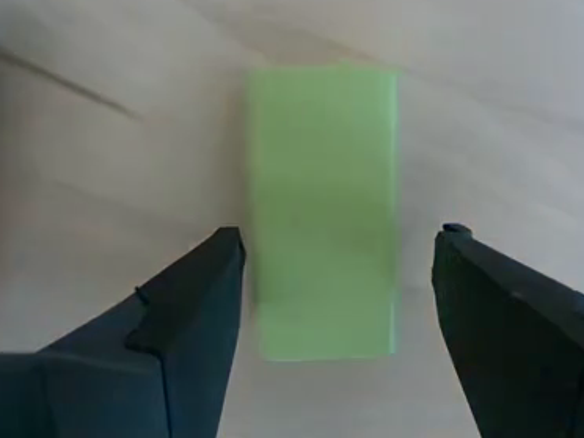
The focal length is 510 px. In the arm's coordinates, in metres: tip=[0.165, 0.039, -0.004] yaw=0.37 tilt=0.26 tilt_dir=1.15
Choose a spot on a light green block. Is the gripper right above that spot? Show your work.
Light green block: pixel (322, 209)
Where the gripper would land: (328, 252)
Offset right in the picture ≈ -0.002 m
Offset up in the picture ≈ 0.011 m
Picture right, in the arm's axes = (cos(yaw), sin(yaw)) = (cos(0.37), sin(0.37)) = (0.932, 0.362)
Picture up, in the arm's axes = (-sin(yaw), cos(yaw)) = (-0.362, 0.932)
Move = offset right × picture right + offset up × picture up = -0.002 × (0.932, 0.362) + 0.011 × (-0.362, 0.932) = (-0.006, 0.010) m
Goal = tip + move = (0.165, 0.039) + (-0.006, 0.010) = (0.159, 0.049) m
Length of the move = √((-0.006)² + 0.010²) = 0.012 m
Lined up (within 0.02 m)? 0.012 < 0.02, so yes
